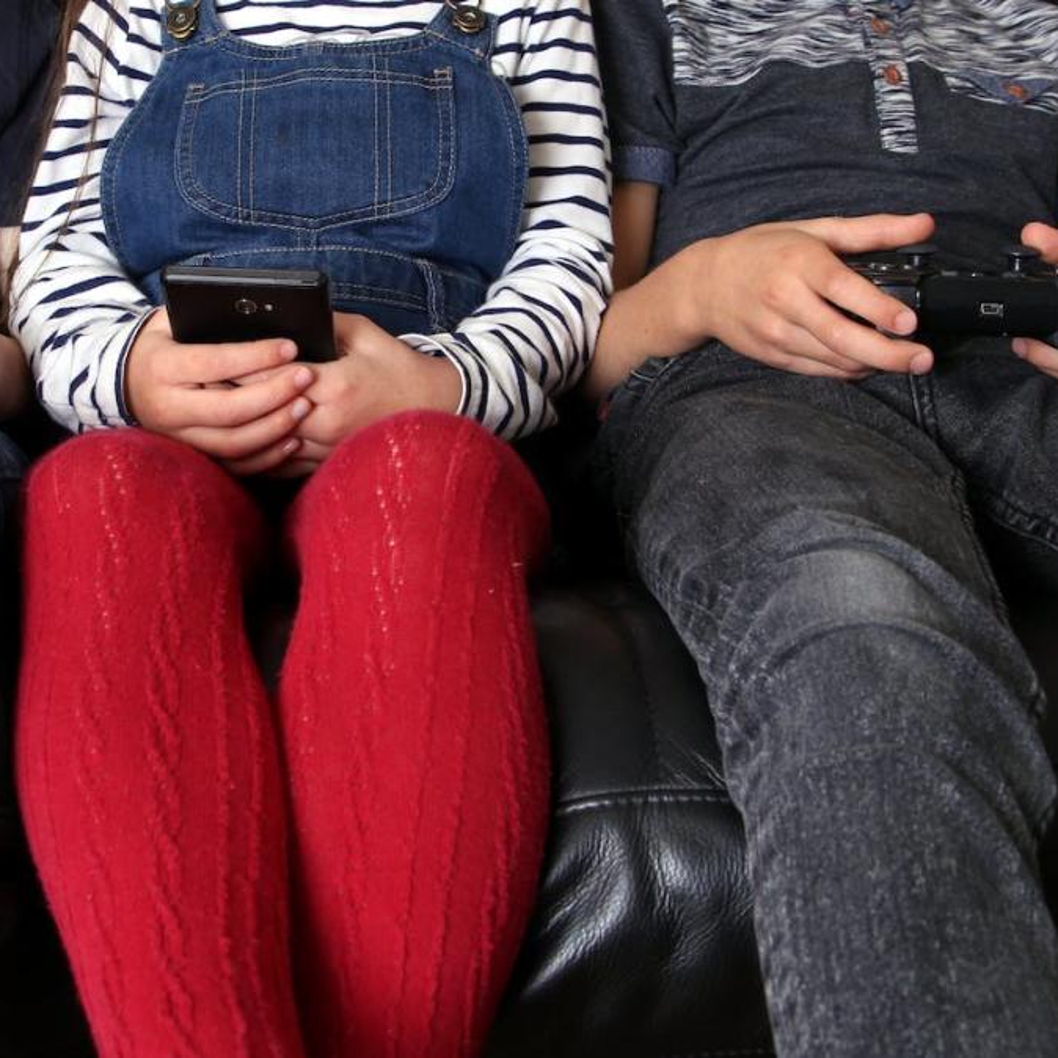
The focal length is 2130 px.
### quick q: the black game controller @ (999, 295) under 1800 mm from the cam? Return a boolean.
True

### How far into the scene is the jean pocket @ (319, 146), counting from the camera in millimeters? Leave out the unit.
1260

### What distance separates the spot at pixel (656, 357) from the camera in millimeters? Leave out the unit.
1232

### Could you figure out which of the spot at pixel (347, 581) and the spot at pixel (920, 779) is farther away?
spot at pixel (347, 581)

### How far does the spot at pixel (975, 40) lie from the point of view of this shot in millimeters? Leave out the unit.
1392

